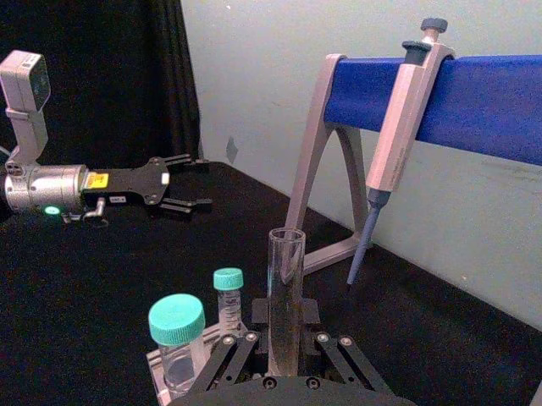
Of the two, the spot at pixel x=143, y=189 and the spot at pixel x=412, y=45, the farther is the spot at pixel x=143, y=189.
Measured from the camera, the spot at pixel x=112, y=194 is 38.8 centimetres away.
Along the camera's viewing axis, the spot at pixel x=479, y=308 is 37.6 centimetres out.
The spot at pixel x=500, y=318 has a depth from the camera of 36.1 centimetres.
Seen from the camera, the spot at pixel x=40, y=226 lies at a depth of 59.7 centimetres.
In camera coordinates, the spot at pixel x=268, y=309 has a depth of 14.8 centimetres.
